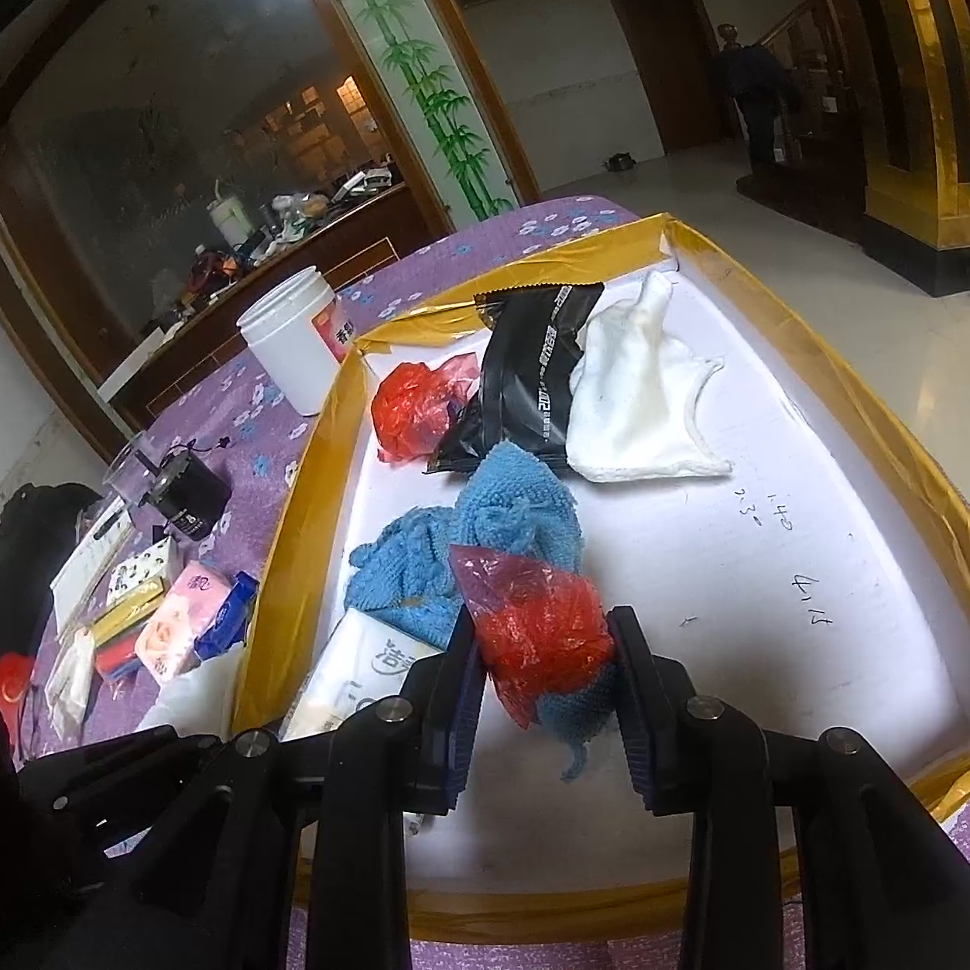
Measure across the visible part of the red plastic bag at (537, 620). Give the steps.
Physical span ≈ 2.8 cm
Edges: (477, 640), (599, 600)
Span in the image = √((599 − 477)² + (640 − 600)²) = 128 px
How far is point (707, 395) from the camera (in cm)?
19.7
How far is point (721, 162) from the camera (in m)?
2.980
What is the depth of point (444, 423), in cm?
22.2
